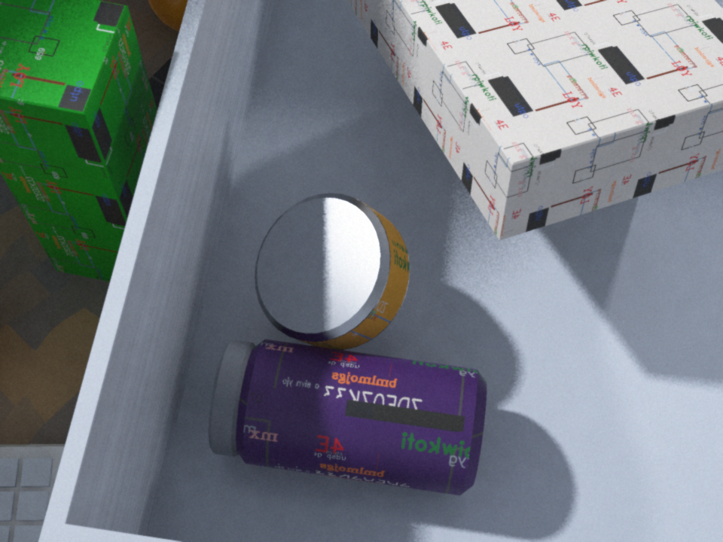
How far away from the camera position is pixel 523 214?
0.554m

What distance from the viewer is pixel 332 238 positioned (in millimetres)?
588

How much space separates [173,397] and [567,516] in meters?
0.234

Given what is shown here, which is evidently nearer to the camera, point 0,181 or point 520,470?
point 520,470

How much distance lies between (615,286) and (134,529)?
1.065 feet

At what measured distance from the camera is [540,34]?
0.579 meters

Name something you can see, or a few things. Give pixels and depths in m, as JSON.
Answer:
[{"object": "box", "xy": [73, 125], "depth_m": 0.502}]

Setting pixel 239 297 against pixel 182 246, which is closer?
pixel 182 246

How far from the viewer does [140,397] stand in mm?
532

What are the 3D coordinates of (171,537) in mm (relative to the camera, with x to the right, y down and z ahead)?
(-107, 150, 599)

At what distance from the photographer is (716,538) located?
60.2 centimetres

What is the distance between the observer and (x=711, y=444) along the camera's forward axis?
0.625 meters

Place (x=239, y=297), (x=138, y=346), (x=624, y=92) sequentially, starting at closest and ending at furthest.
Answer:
(x=138, y=346) < (x=624, y=92) < (x=239, y=297)

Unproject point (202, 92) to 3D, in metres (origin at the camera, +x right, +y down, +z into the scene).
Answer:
(-0.086, -0.097, 0.577)

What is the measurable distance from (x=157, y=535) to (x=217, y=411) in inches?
3.52

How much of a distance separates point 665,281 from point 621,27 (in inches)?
6.77

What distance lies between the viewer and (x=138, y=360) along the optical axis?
0.518 m

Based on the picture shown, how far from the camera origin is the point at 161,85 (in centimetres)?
73.4
